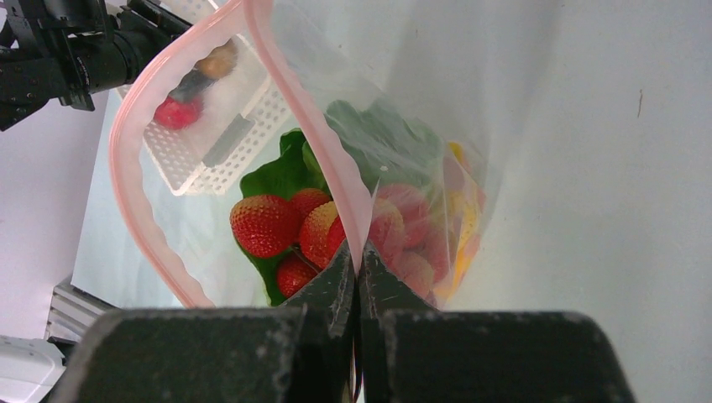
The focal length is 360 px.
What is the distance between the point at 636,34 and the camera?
0.33 metres

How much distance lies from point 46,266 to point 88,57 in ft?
1.82

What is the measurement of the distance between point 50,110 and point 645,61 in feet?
2.95

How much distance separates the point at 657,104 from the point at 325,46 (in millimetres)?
375

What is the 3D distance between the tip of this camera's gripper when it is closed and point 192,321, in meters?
0.12

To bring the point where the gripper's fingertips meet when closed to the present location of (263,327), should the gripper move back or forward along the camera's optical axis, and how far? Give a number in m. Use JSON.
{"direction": "back", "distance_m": 0.116}

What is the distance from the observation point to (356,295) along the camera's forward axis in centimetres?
9.0

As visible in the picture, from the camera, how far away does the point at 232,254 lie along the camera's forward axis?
520 mm

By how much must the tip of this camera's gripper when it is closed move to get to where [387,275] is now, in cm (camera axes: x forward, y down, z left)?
(-4.9, 0.3, -0.8)

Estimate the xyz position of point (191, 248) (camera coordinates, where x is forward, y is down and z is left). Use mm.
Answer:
(562, 70, 261)

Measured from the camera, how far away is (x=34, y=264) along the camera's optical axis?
0.69m

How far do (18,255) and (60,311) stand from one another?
0.13 metres

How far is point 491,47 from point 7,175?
31.75 inches

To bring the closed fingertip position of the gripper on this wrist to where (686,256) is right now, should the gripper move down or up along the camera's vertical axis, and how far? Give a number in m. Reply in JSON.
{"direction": "down", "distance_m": 0.028}

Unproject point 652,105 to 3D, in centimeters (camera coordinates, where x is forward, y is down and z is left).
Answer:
(32.0, -8.8, -26.4)

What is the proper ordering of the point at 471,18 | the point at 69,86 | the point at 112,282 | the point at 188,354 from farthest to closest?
the point at 112,282, the point at 471,18, the point at 69,86, the point at 188,354

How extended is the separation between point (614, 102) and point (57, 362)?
2.276ft

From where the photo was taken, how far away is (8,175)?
0.63m

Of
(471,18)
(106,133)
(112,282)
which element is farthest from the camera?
(106,133)

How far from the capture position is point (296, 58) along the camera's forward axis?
19.16 inches

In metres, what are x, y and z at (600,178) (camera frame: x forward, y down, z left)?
(0.332, -0.023, -0.225)

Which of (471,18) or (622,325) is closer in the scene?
(622,325)

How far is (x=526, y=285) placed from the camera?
35.1 centimetres

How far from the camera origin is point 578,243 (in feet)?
1.10

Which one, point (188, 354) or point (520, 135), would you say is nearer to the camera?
point (188, 354)

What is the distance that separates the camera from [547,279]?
343 mm
